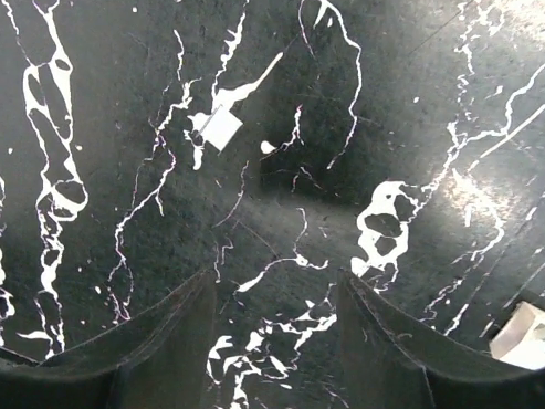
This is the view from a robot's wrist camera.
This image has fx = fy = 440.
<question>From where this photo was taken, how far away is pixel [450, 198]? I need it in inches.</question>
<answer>Approx. 7.2 inches.</answer>
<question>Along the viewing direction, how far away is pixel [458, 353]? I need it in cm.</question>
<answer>Approx. 7.8 centimeters.</answer>
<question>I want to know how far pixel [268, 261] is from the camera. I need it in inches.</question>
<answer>Approx. 8.4 inches.</answer>
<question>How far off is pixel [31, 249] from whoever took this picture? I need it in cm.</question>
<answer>Approx. 24.3 centimeters.</answer>
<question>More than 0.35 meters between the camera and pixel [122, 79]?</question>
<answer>Nope.</answer>
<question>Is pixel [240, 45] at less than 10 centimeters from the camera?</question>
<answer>Nope.</answer>
